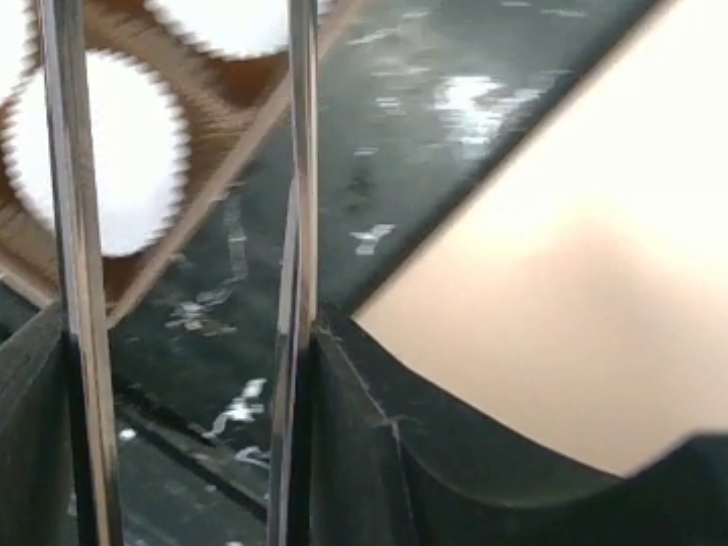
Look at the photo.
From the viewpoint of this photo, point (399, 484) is 85 millimetres away.
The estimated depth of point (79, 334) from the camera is 121 millimetres.
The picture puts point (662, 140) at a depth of 308 millimetres.
